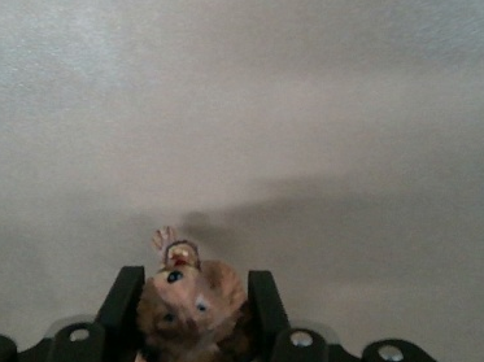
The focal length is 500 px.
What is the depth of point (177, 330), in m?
0.125
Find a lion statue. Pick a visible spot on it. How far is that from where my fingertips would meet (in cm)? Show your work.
Where the fingertips would meet: at (197, 317), depth ≈ 16.4 cm
Lion statue: at (186, 312), depth ≈ 12.5 cm
Forward = object depth - fingertip depth = 12.5 - 16.4 = -3.9 cm
Right of the fingertips ≈ 0.0 cm
Down from the fingertips ≈ -1.6 cm
Total distance = √(forward² + right² + down²) = √((-3.9)² + 0.0² + (-1.6)²) = 4.2 cm
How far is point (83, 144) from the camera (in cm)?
20.0
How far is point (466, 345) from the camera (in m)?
0.209
